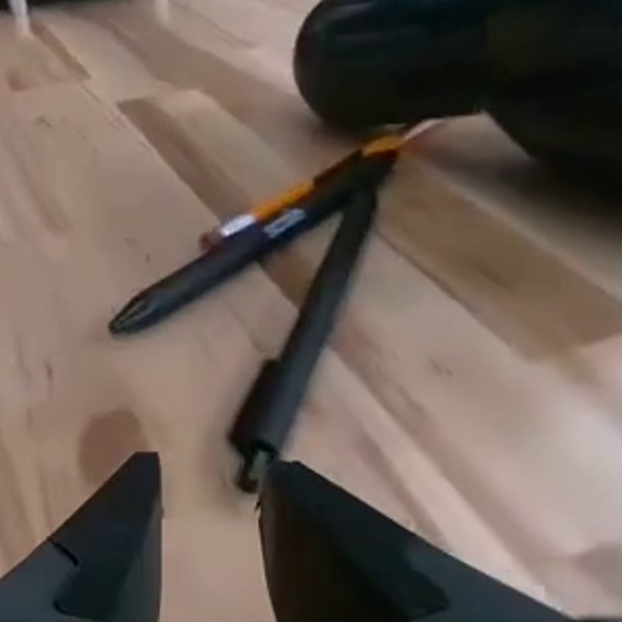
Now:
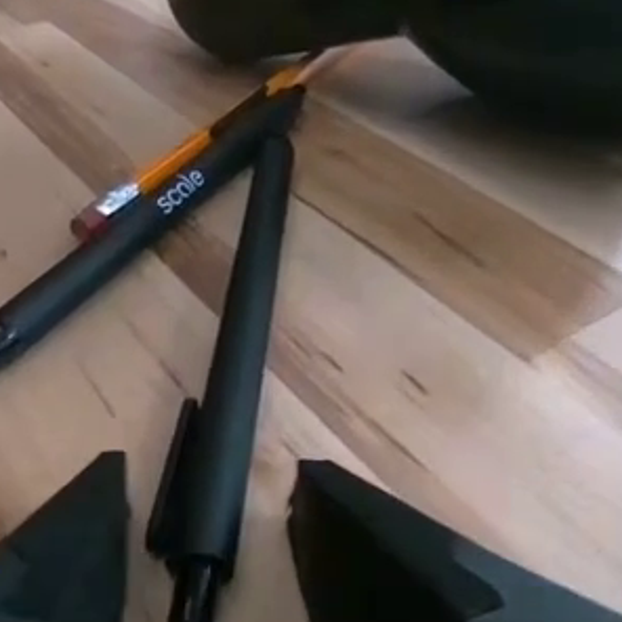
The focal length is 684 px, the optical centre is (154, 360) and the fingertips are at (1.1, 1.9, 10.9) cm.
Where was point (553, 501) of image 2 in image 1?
[528, 449]
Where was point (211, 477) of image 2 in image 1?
[275, 401]
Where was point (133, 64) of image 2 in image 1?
[261, 125]
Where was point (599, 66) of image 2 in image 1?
out of view
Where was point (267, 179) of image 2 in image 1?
[352, 220]
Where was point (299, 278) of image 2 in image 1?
[366, 291]
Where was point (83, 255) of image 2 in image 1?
[205, 261]
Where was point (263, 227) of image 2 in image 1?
[342, 255]
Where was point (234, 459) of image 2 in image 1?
[292, 393]
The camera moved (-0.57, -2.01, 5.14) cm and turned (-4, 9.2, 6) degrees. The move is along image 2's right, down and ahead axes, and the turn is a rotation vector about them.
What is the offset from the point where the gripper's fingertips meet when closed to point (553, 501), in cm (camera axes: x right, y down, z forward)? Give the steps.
Match in image 1: (528, 449)
Lens distortion: small
Without the rotation = (528, 449) rotated by (4, -9.2, -6) degrees = (399, 365)
Disparity in x = 399 - 553 = -154 px
Pixels from centre = 399 - 154 = 245 px
Depth = (focal length × move right - pixels from centre × move ahead) / disparity = (684 × (-0.57) - 245 × 5.14) / (-154) = (-389.88 - 1259.3) / (-154) = -1649.18 / (-154) = 10.7 cm
Right of the camera = (x - centre x) × depth / focal length = (553 - 154) × 10.7 / 684 = 6.2 cm
Down from the camera = (y - centre y) × depth / focal length = (501 - 360) × 10.7 / 684 = 2.2 cm
Offset = (right, down, depth) - fingertips = (6.2, 2.2, 10.7) - (1.1, 1.9, 10.9) = (5.1, 0.3, -0.2) cm
Would closing now pinch that exact spot? no
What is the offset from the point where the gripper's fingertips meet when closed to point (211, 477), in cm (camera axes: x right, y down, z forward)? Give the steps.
Match in image 1: (275, 401)
Lens distortion: small
Without the rotation = (275, 401) rotated by (4, -9.2, -6) degrees = (165, 346)
Disparity in y = 346 - 477 = -131 px
Pixels from centre = 346 - 360 = -14 px
Depth = (focal length × move down - pixels from centre × move ahead) / disparity = (684 × (-2.01) - (-14) × 5.14) / (-131) = (-1374.84 - (-71.96)) / (-131) = -1302.88 / (-131) = 9.9 cm
Right of the camera = (x - centre x) × depth / focal length = (211 - 154) × 9.9 / 684 = 0.8 cm
Down from the camera = (y - centre y) × depth / focal length = (477 - 360) × 9.9 / 684 = 1.7 cm
Offset = (right, down, depth) - fingertips = (0.8, 1.7, 9.9) - (1.1, 1.9, 10.9) = (-0.3, -0.2, -1.0) cm
Would closing now pinch that exact spot? yes
